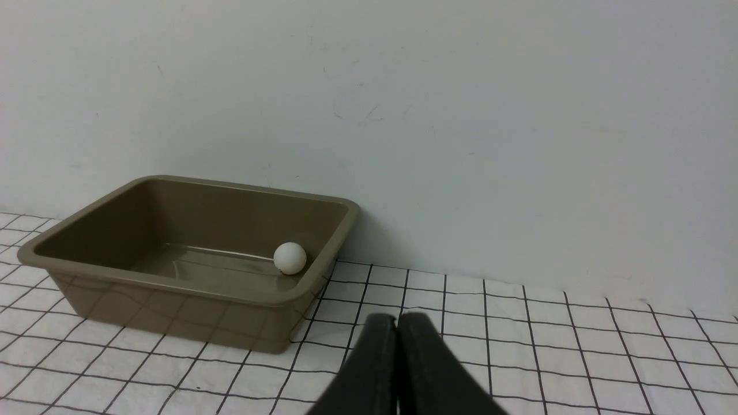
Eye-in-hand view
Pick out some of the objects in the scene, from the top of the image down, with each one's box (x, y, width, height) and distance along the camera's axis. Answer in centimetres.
- brown plastic bin: [18, 176, 341, 177], 70.0 cm
- white ball: [273, 242, 34, 33], 64.5 cm

